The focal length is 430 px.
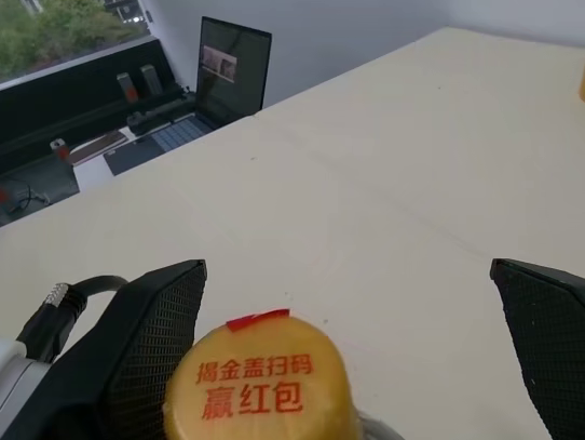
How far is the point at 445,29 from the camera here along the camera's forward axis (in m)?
0.732

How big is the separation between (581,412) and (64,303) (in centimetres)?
19.1

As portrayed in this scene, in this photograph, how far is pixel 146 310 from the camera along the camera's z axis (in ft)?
0.239

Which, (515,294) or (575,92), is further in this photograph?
(575,92)

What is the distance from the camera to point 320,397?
6.3 centimetres

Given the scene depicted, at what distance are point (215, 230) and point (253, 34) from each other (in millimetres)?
557

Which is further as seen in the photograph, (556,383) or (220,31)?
(220,31)

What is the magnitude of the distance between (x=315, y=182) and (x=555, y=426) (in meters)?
0.383

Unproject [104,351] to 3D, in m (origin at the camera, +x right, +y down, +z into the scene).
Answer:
(-0.029, 0.020, 0.065)

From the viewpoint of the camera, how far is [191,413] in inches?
2.46

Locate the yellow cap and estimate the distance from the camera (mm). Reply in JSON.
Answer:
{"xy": [259, 400], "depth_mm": 62}

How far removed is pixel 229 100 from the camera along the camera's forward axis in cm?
93.0

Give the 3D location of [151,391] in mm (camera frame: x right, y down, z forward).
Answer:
(-24, 29, 71)

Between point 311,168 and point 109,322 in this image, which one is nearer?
point 109,322

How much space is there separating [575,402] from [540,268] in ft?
0.094

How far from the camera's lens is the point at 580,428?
0.068 meters

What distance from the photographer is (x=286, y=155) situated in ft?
1.684

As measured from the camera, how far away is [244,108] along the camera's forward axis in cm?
88.9
